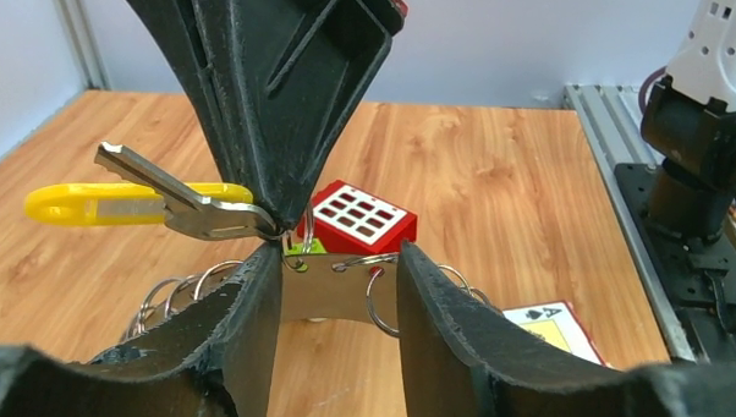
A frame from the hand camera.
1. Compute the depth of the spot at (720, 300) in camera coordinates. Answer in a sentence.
In camera coordinates, the spot at (720, 300) has a depth of 432 mm.
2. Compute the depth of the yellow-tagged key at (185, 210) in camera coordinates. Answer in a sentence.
In camera coordinates, the yellow-tagged key at (185, 210) has a depth of 117 mm.
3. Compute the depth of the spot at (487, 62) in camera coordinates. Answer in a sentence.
In camera coordinates, the spot at (487, 62) has a depth of 752 mm.
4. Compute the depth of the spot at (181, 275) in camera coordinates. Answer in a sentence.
In camera coordinates, the spot at (181, 275) has a depth of 473 mm.
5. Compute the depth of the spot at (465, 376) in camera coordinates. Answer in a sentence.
In camera coordinates, the spot at (465, 376) has a depth of 67 mm.
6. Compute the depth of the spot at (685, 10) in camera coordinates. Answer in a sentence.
In camera coordinates, the spot at (685, 10) has a depth of 686 mm.
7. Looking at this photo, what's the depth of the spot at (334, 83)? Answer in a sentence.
The spot at (334, 83) sits 166 mm from the camera.
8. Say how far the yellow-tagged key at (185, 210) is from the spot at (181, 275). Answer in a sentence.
The estimated distance from the spot at (181, 275) to the yellow-tagged key at (185, 210) is 383 mm.
